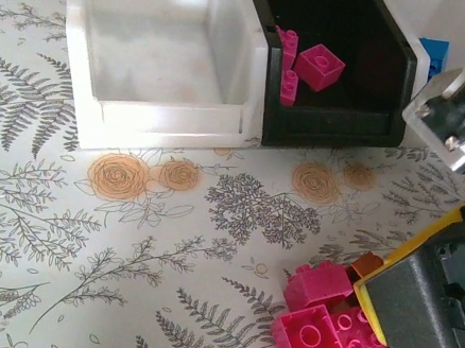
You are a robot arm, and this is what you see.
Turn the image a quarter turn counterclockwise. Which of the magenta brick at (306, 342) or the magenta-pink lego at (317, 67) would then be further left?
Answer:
The magenta-pink lego
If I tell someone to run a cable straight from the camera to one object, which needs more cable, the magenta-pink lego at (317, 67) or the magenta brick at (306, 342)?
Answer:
The magenta-pink lego
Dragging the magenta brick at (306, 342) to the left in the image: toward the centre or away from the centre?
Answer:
Toward the centre
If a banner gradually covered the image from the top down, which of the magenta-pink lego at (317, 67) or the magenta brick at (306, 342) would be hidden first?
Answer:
The magenta-pink lego
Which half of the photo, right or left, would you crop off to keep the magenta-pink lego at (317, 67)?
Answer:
Left
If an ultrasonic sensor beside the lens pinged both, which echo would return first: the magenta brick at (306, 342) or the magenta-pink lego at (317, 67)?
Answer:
The magenta brick
